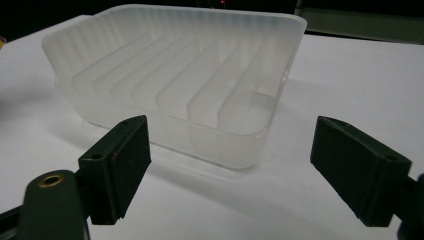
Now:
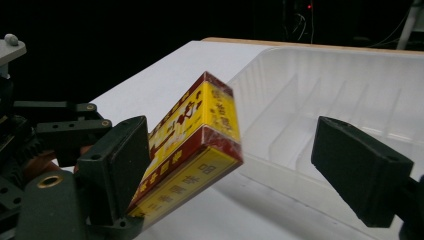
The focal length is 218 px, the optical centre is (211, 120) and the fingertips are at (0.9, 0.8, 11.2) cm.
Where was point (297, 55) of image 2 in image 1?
[142, 12]
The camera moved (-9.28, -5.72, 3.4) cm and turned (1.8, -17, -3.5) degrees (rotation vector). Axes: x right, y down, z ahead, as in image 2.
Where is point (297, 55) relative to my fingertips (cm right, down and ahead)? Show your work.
Same point in image 1: (142, 12)
Lens distortion: small
Corrected for the turn = (142, 12) rotated by (-1.8, 17, 3.5) degrees = (215, 23)
Disparity in x = 215 - 297 = -82 px
Pixels from centre = 215 - 211 = 4 px
Depth = (focal length × move right - pixels from centre × move ahead) / disparity = (218 × (-9.28) - 4 × 3.4) / (-82) = (-2023.04 - 13.6) / (-82) = -2036.64 / (-82) = 24.8 cm
Right of the camera ≈ 9.9 cm
Down from the camera ≈ -7.5 cm
Offset = (right, down, depth) - fingertips = (9.9, -7.5, 24.8) - (0.9, 0.8, 11.2) = (9.0, -8.3, 13.6) cm
Between the fingers? no
